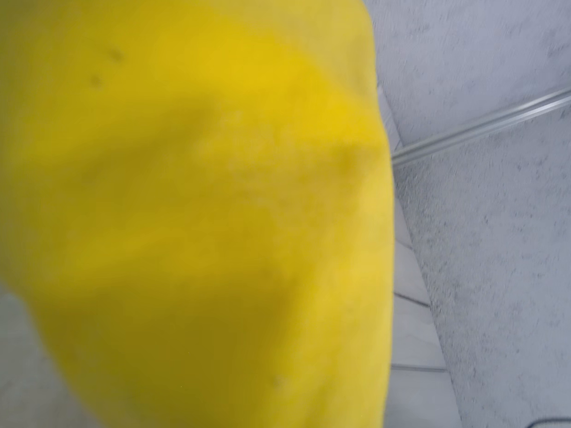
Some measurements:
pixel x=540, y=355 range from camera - 63 cm
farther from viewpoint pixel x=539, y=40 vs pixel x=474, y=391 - pixel x=474, y=391
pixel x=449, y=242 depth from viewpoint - 74 cm
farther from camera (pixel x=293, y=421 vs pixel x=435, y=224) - pixel x=435, y=224
